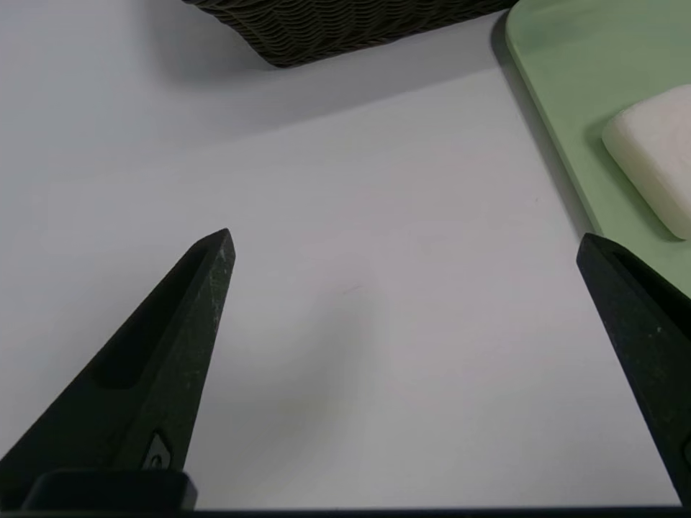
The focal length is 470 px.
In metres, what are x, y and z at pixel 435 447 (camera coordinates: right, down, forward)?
(0.048, 0.100, 0.243)

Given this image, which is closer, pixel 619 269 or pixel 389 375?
pixel 619 269

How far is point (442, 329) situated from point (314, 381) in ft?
0.260

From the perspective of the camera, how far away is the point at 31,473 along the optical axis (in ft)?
0.207

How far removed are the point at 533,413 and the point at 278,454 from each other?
0.140 metres

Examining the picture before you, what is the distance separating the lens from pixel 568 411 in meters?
0.239

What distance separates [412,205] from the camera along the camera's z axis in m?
0.295

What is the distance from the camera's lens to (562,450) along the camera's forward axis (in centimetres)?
23.3

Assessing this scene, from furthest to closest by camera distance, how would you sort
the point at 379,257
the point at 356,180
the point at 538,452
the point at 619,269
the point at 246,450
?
the point at 356,180, the point at 379,257, the point at 246,450, the point at 538,452, the point at 619,269

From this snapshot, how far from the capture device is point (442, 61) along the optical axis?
0.331 meters

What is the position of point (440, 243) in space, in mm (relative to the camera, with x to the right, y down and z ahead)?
(59, -9, 283)

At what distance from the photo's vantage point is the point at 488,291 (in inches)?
10.55

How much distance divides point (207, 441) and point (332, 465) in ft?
0.237

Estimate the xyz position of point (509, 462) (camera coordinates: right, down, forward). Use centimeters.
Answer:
(8.6, 10.6, 23.5)

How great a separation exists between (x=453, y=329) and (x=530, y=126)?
0.484 ft

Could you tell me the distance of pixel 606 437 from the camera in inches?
9.11

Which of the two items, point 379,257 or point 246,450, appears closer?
point 246,450

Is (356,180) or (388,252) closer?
(388,252)

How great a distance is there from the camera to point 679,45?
1.000 ft

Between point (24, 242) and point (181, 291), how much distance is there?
29.7cm

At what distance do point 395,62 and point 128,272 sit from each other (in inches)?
9.27

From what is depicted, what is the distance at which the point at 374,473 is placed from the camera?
244mm

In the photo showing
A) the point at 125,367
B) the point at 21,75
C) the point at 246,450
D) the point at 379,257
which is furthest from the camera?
the point at 21,75
